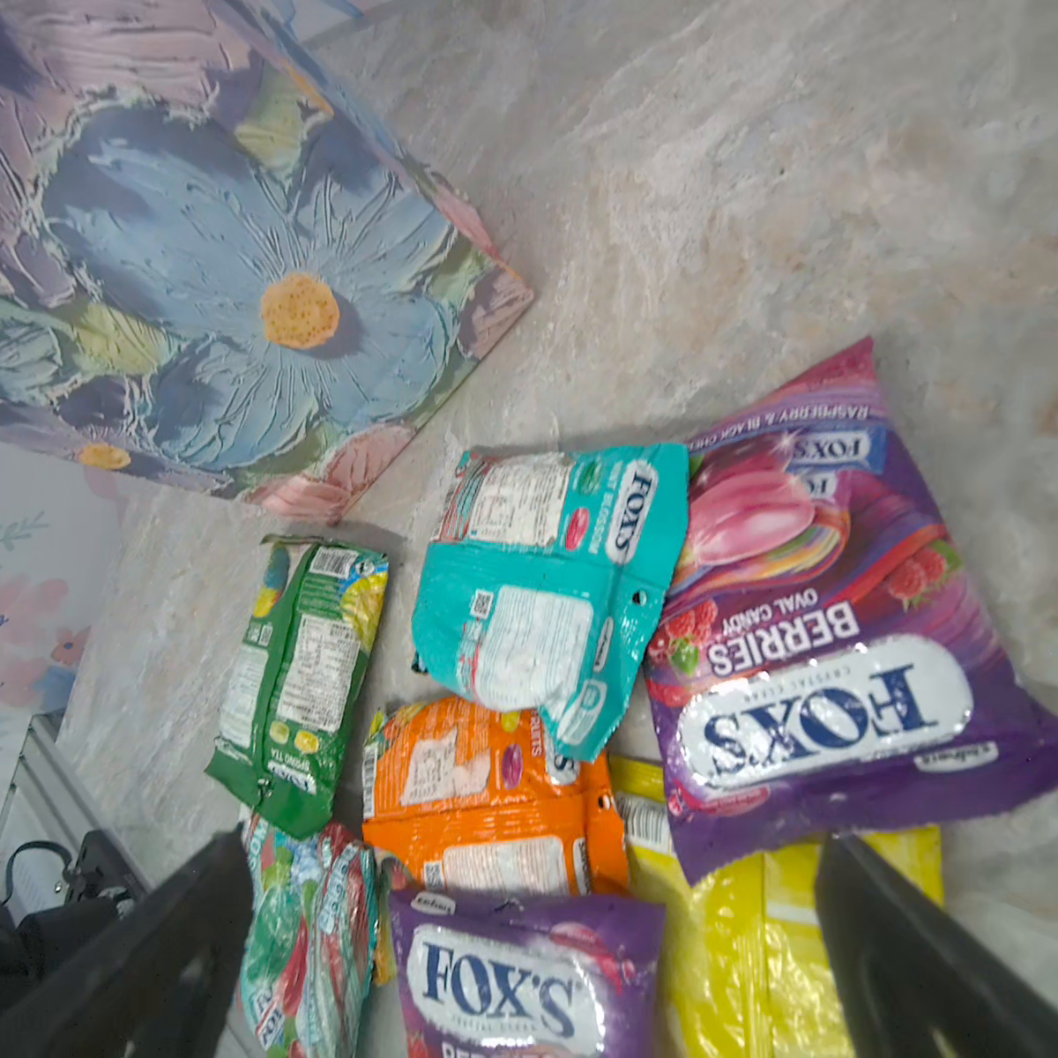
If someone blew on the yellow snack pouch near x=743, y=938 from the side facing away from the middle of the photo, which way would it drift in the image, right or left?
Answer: left
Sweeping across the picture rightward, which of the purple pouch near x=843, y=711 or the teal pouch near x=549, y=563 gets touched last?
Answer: the purple pouch
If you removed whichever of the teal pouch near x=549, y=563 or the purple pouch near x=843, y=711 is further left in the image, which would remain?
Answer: the purple pouch
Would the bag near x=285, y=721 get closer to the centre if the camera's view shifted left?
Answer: yes
